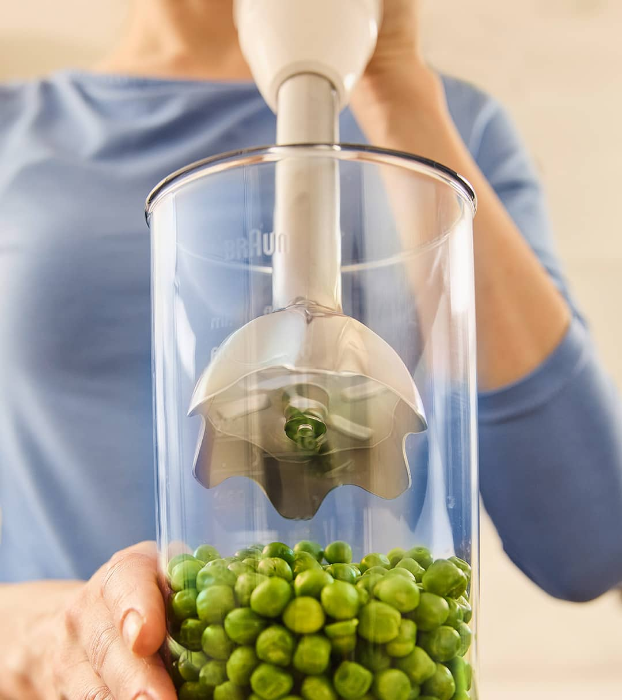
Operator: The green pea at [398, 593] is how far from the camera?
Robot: Measured from the camera, the green pea at [398, 593] is 11.9 inches away.
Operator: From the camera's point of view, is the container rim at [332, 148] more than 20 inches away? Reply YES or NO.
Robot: NO
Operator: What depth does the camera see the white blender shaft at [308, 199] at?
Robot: From the viewpoint of this photo, the white blender shaft at [308, 199] is 12.7 inches away.
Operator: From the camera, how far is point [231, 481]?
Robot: The picture puts point [231, 481] at a depth of 12.7 inches.
